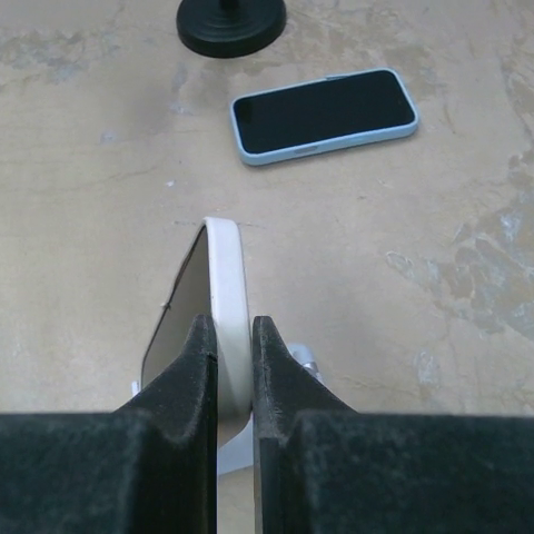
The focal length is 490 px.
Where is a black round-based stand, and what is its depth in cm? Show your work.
Location: (228, 28)
Opposite edges: (177, 28), (283, 28)
Apparent size = 283 − 177 = 106 px
Real size ≈ 10.5 cm
Distance = focal length × real size ÷ apparent size = 490 × 10.5 ÷ 106 = 48.5 cm
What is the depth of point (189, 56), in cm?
47.7
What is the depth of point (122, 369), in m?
0.332
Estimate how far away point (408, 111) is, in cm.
39.9
